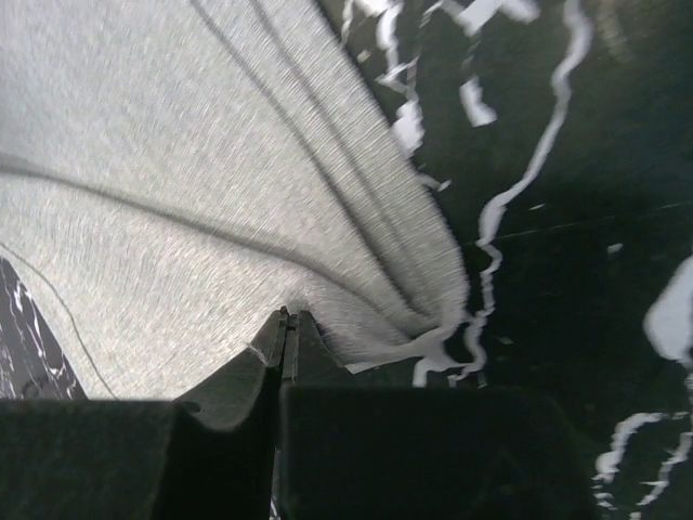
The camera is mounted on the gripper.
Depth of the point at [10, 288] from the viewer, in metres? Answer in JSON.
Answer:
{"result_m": 0.366}
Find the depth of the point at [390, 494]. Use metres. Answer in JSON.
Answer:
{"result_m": 0.029}
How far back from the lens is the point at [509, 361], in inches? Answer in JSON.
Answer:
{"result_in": 5.3}
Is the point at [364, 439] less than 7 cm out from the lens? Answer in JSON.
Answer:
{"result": true}
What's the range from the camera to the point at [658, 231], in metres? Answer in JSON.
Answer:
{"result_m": 0.104}
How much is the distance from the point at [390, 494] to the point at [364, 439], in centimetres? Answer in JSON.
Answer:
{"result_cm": 0.4}
